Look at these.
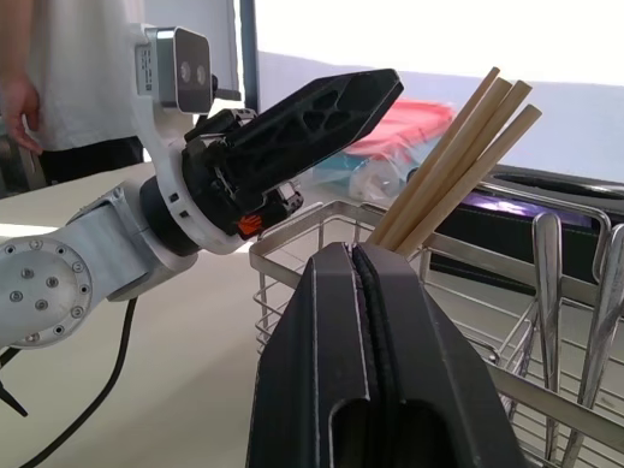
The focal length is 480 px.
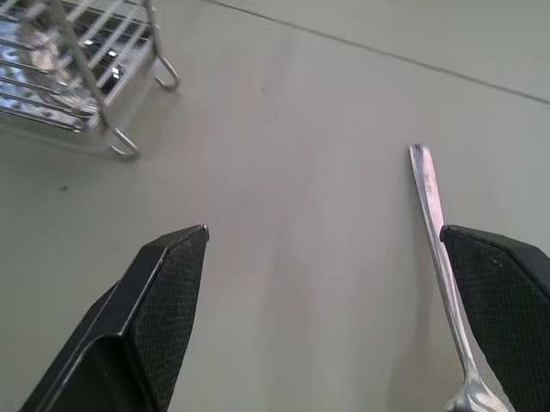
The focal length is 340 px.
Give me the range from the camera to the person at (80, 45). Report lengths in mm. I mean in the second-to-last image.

897

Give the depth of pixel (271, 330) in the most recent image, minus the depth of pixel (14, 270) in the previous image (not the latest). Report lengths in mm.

-68

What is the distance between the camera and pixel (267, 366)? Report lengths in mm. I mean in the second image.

141

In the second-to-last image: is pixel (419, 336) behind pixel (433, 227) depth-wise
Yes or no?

no

